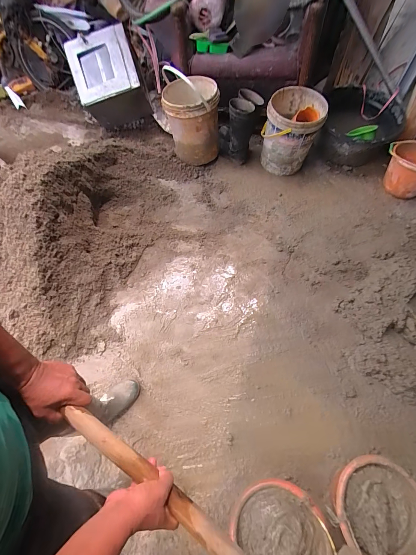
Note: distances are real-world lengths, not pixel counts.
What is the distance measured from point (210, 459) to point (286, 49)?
6.553 ft

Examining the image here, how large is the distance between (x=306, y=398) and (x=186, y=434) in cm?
51.7

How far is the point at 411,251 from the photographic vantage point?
1.449 m

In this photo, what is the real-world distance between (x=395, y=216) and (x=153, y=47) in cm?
177.2

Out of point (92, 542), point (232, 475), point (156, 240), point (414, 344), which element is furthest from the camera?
point (156, 240)

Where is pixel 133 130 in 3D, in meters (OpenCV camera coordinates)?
(-0.513, -1.009, 1.867)

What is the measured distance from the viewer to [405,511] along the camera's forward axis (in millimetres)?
836

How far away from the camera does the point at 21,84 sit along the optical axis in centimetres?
201.2

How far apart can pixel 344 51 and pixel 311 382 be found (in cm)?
203.1

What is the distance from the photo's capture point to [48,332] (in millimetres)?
1171

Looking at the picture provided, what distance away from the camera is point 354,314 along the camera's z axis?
1.252 meters

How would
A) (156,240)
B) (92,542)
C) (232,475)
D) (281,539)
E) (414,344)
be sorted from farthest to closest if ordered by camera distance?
(156,240)
(414,344)
(232,475)
(281,539)
(92,542)

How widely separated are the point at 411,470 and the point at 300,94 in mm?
1818

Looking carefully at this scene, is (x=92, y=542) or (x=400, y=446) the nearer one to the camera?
(x=92, y=542)

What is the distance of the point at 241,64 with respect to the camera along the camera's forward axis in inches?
54.96

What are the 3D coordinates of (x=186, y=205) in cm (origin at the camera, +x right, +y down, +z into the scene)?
(-12.9, -42.5, 160.6)

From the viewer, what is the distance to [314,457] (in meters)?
1.045

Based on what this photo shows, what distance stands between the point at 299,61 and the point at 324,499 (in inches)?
78.35

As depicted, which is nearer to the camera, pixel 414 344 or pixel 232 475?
pixel 232 475

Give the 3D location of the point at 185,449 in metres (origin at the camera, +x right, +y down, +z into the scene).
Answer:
(-0.087, 0.668, 1.058)

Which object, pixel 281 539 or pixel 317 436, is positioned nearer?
pixel 281 539

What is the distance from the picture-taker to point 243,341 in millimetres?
1248

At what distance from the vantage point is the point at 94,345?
4.016 ft
